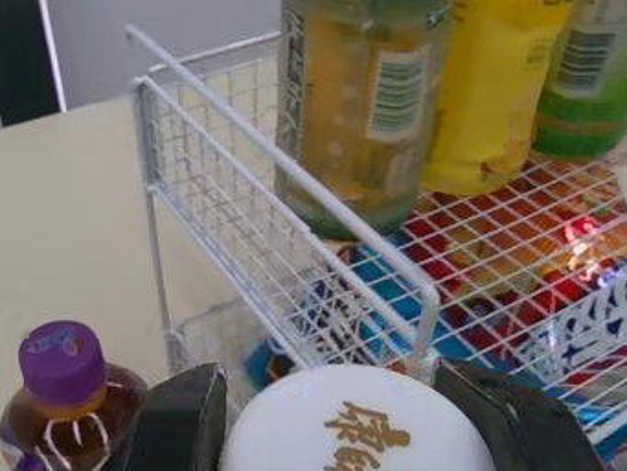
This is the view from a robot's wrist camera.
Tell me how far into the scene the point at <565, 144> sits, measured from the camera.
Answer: around 13.3in
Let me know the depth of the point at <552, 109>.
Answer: around 12.9in
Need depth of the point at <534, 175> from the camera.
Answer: around 14.5in
